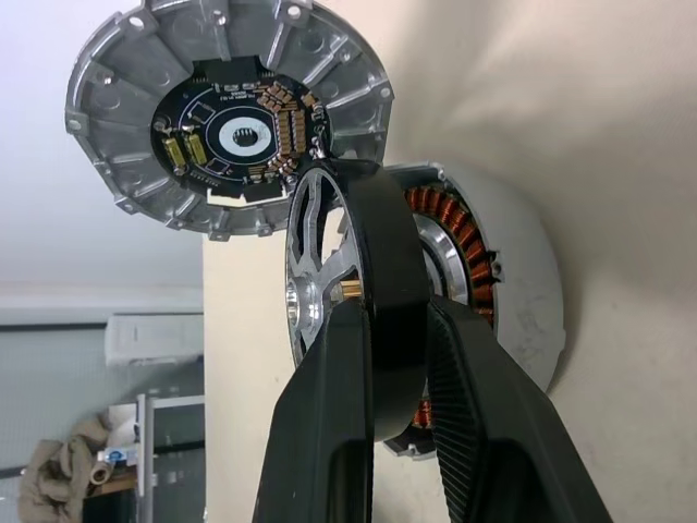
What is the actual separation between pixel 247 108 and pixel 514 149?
0.275 ft

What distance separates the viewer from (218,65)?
0.114m

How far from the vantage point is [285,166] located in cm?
15.1

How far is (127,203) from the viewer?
14.3 centimetres

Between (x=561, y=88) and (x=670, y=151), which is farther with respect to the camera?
(x=561, y=88)

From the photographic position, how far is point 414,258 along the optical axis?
0.091 metres

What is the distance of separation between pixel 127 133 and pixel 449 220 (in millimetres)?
97

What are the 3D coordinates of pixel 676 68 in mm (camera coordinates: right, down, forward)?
(74, -44, 96)

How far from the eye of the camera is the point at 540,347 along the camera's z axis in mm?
112

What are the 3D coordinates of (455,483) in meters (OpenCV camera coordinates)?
(0.018, 0.035, 0.069)

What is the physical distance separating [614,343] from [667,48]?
69 mm

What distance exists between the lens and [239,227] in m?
0.168

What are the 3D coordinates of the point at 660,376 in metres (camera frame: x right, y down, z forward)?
(0.070, 0.024, 0.096)

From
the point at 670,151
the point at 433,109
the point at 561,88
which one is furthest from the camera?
the point at 433,109

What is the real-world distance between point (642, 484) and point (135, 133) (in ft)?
0.518

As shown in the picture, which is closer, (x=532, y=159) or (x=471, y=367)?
(x=471, y=367)

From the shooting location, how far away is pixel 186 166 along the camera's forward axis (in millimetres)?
142

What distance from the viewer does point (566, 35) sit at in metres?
0.119

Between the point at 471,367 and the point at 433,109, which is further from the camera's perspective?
the point at 433,109

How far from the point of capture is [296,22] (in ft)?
0.343

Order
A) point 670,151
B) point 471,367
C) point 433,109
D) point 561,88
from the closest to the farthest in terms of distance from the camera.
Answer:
1. point 471,367
2. point 670,151
3. point 561,88
4. point 433,109

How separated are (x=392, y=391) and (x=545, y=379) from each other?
4.9 centimetres

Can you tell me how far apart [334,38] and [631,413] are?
0.384 feet
